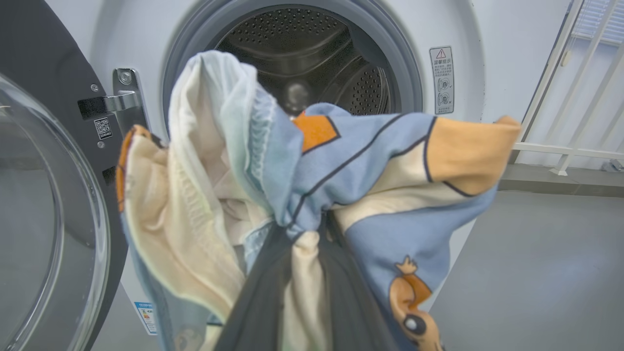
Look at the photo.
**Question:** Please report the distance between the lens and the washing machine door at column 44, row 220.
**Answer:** Its depth is about 18.7 centimeters.

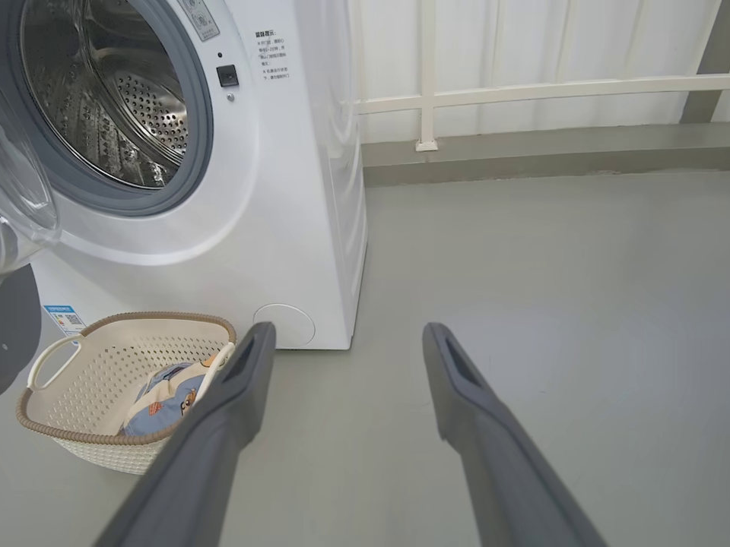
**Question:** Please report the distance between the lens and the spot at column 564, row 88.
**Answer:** Its depth is about 110.5 centimeters.

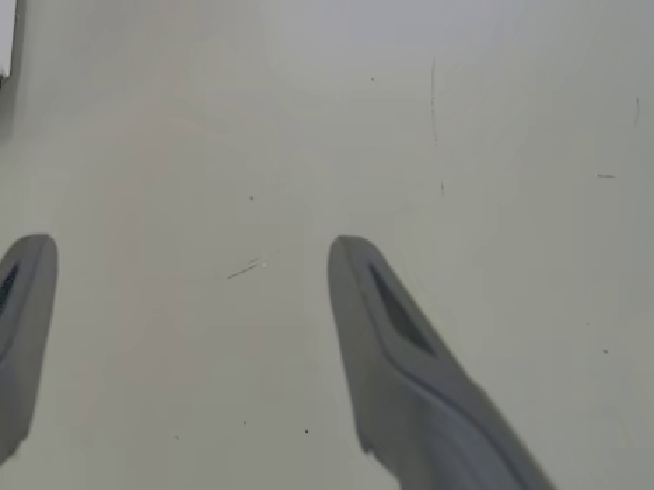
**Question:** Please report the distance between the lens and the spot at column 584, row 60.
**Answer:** Its depth is about 37.0 centimeters.

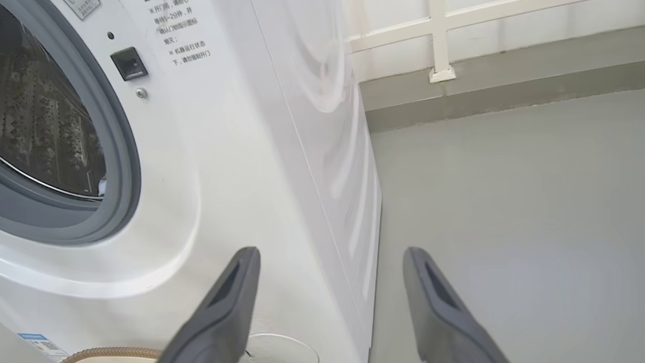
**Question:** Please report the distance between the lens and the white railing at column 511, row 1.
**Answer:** Its depth is about 90.8 centimeters.

